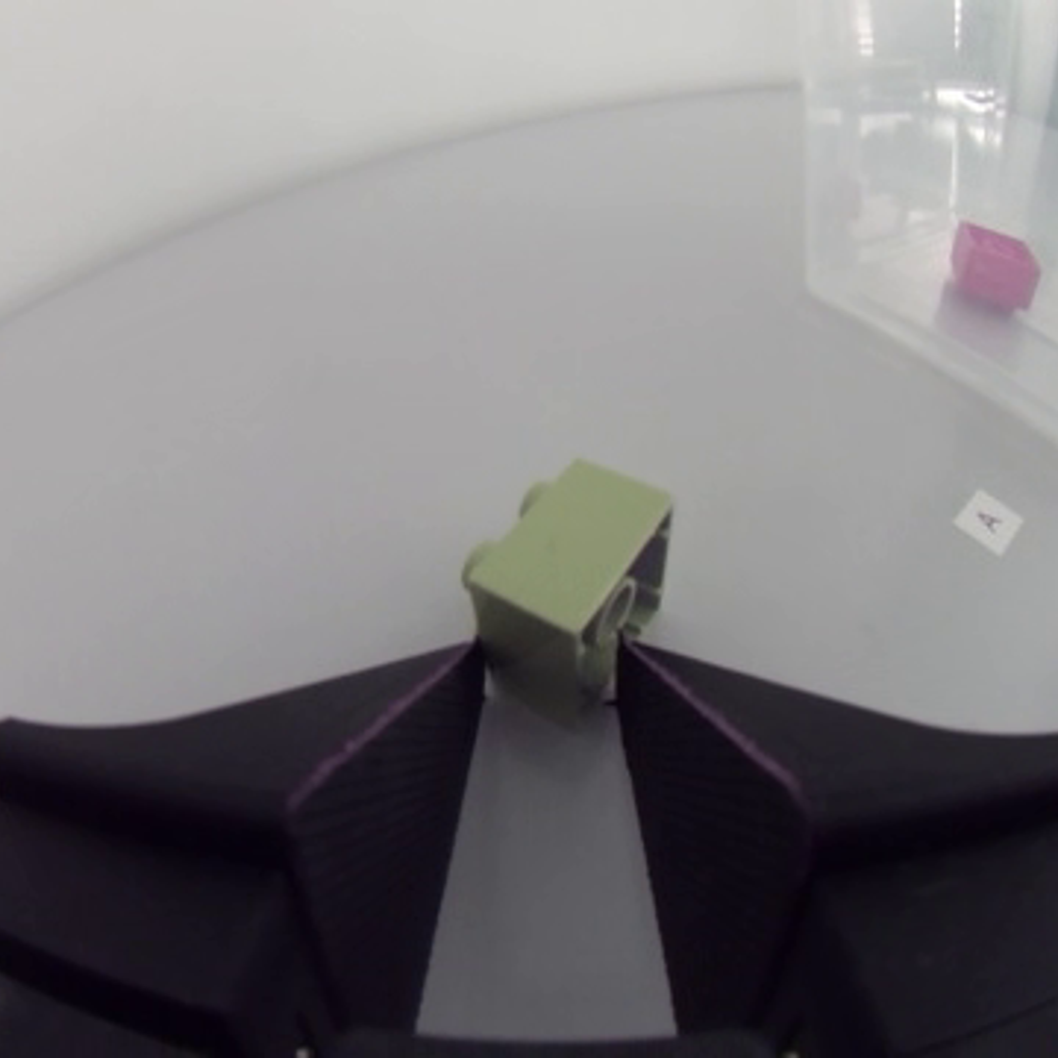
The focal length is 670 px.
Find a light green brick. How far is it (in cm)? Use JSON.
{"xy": [577, 574], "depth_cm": 9.4}
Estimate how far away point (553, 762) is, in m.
0.105
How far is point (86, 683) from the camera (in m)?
0.115
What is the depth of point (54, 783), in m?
0.036
